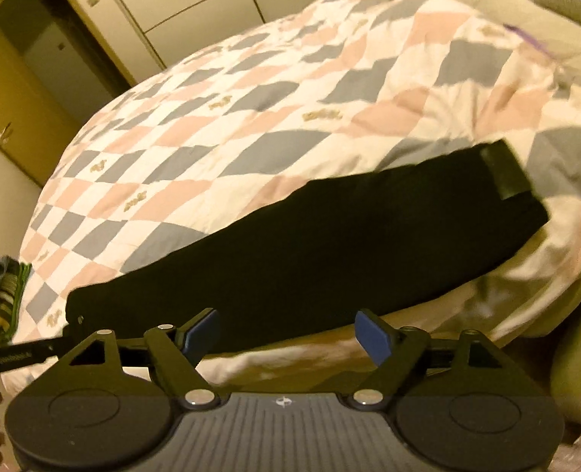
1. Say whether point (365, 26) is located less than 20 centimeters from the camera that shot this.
No.
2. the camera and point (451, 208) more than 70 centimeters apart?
No.
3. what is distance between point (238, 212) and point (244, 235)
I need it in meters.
Around 0.062 meters.
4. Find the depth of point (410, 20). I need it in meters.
Around 0.481 meters.
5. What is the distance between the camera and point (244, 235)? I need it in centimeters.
Around 42.5 centimeters.
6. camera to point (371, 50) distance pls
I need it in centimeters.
Around 56.5 centimeters.
